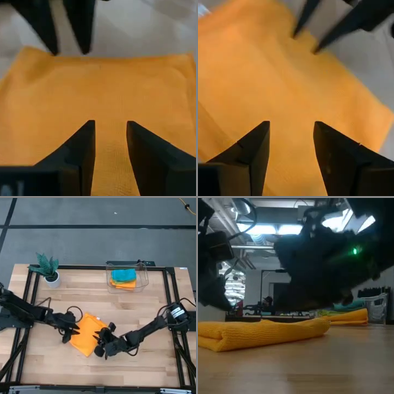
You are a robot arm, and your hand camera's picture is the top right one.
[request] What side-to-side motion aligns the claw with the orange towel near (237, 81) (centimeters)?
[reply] left: 4.4
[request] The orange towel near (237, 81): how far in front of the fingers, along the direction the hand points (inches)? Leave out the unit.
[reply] 1.9
